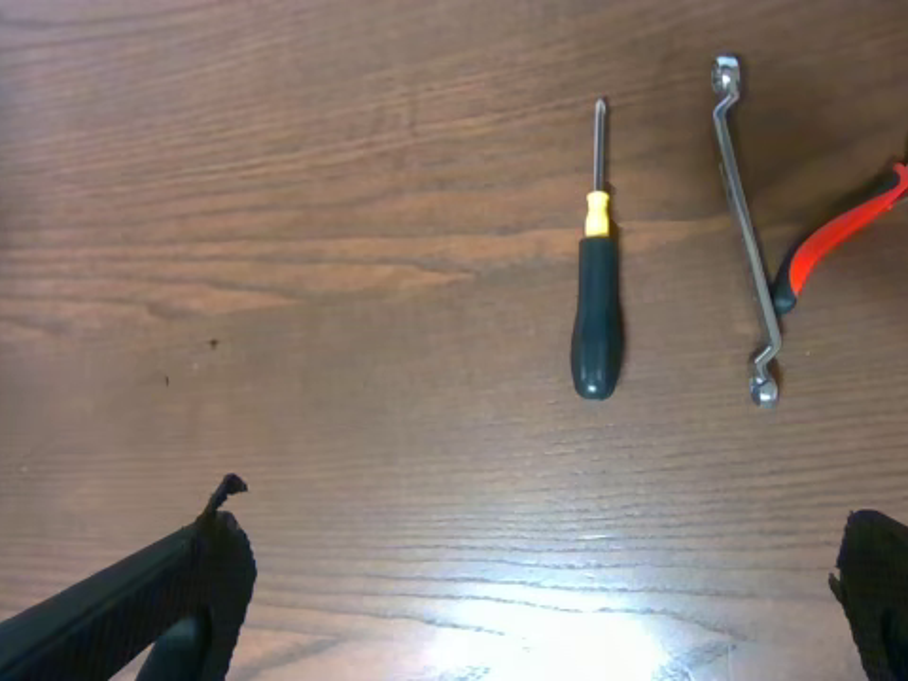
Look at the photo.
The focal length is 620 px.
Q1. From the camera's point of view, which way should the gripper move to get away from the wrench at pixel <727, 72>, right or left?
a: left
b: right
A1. a

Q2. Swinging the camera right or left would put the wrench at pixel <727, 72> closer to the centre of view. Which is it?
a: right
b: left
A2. a

